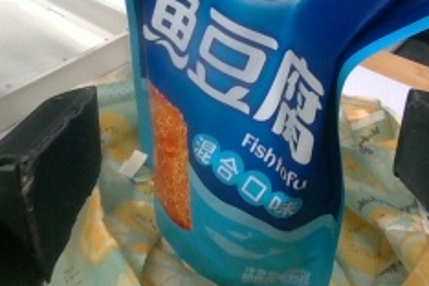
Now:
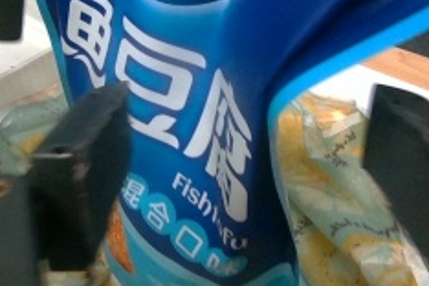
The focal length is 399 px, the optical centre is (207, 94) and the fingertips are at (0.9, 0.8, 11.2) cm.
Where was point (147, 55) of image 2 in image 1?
[231, 38]
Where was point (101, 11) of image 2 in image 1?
[186, 5]
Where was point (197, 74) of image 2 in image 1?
[269, 54]
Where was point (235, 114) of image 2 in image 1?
[307, 78]
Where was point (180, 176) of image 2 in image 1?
[249, 136]
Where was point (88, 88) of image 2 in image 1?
[169, 67]
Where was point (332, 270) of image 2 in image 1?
[357, 243]
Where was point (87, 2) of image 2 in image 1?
out of view
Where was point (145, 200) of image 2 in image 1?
[217, 157]
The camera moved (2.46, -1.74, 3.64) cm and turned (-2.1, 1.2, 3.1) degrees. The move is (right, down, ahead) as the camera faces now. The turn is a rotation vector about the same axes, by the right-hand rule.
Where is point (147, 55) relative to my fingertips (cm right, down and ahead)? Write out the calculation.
Same point in image 1: (231, 38)
Lens distortion: small
With the camera's turn undone = (231, 38) rotated by (2.1, -1.2, -3.1) degrees = (219, 22)
Disparity in x = 219 - 147 = 72 px
Pixels from centre = 219 - 207 = 12 px
Depth = (focal length × move right - pixels from centre × move ahead) / disparity = (399 × 2.46 - 12 × 3.64) / 72 = (981.54 - 43.68) / 72 = 937.86 / 72 = 13.0 cm
Right of the camera = (x - centre x) × depth / focal length = (147 - 207) × 13.0 / 399 = -2.0 cm
Down from the camera = (y - centre y) × depth / focal length = (55 - 94) × 13.0 / 399 = -1.3 cm
From the fingertips = (right, down, depth) - fingertips = (-2.0, -1.3, 13.0) - (0.9, 0.8, 11.2) = (-2.9, -2.1, 1.8) cm
Between the fingers? no
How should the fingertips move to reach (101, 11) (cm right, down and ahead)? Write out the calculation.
Same point in image 1: (186, 5)
Lens distortion: small
With the camera's turn undone = (186, 5) rotated by (2.1, -1.2, -3.1) degrees = (172, -9)
Disparity in x = 172 - 101 = 71 px
Pixels from centre = 172 - 207 = -35 px
Depth = (focal length × move right - pixels from centre × move ahead) / disparity = (399 × 2.46 - (-35) × 3.64) / 71 = (981.54 - (-127.4)) / 71 = 1108.94 / 71 = 15.6 cm
Right of the camera = (x - centre x) × depth / focal length = (101 - 207) × 15.6 / 399 = -4.1 cm
Down from the camera = (y - centre y) × depth / focal length = (11 - 94) × 15.6 / 399 = -3.2 cm
From the fingertips = (right, down, depth) - fingertips = (-4.1, -3.2, 15.6) - (0.9, 0.8, 11.2) = (-5.0, -4.0, 4.4) cm
Between the fingers? no
